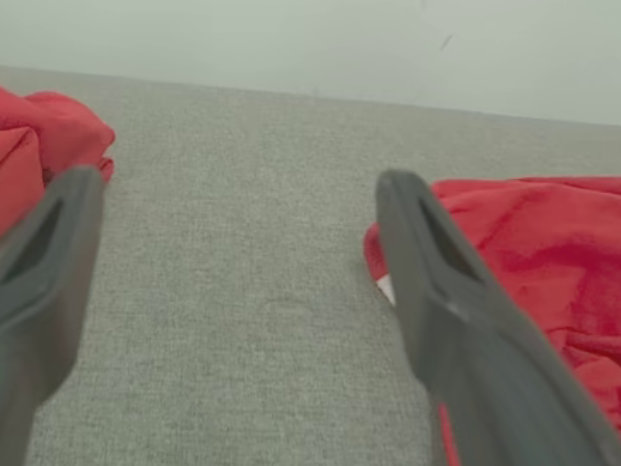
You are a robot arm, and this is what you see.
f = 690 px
the spot at (102, 138) observed depth (mm) = 315
the spot at (369, 376) depth (mm) = 272
direct distance the spot at (110, 310)–the spot at (573, 418) (mm) = 225
camera distance the spot at (411, 9) minus the spot at (354, 418) (mm) = 412
